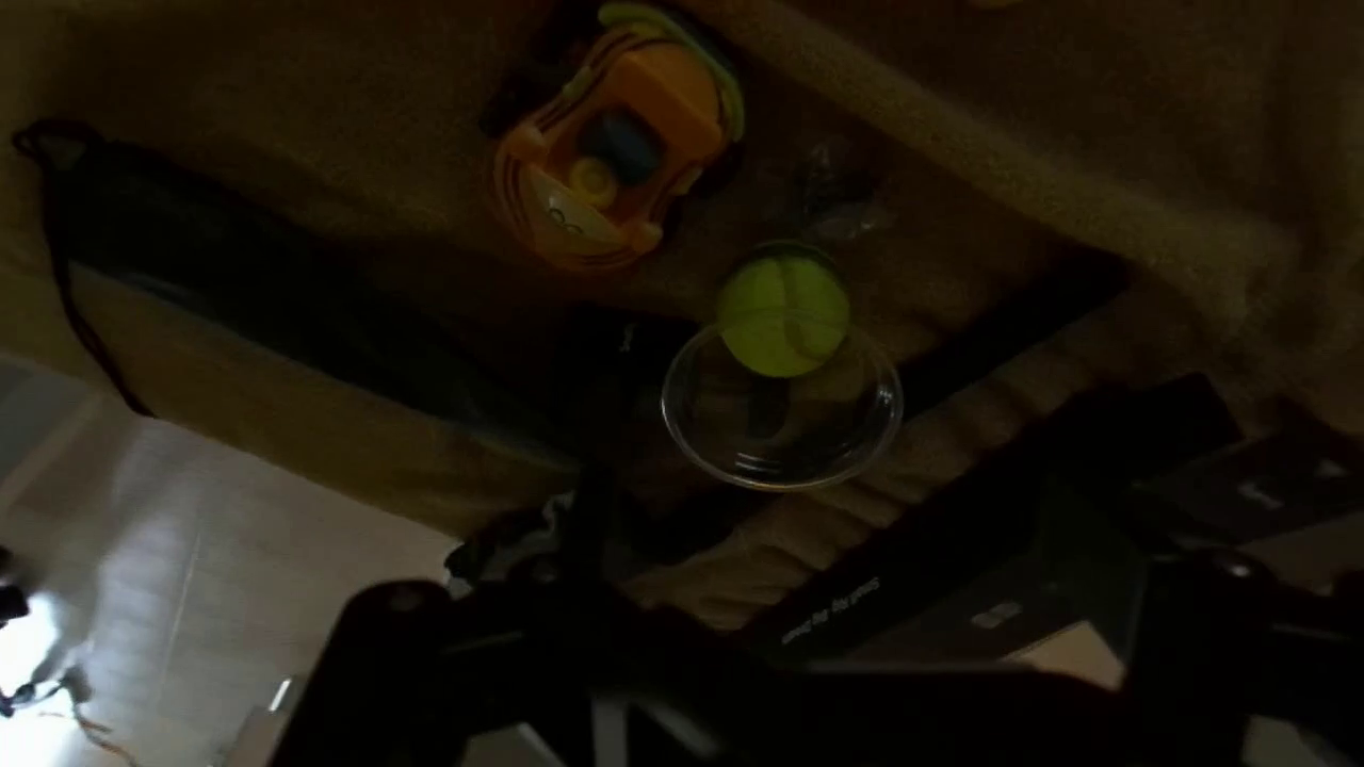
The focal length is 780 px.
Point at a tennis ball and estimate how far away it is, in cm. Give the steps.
Pixel: (783, 310)
Opposite edges: (736, 358), (830, 270)
Span in pixels = sqrt((830 - 736)^2 + (358 - 270)^2) = 129 px
Actual span: about 6.0 cm
Depth = focal length * actual span / span in pixels = 780 * 6.0 / 129 = 36.3 cm
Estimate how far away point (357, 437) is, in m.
0.501
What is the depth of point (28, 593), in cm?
214.3
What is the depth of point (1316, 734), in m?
0.114
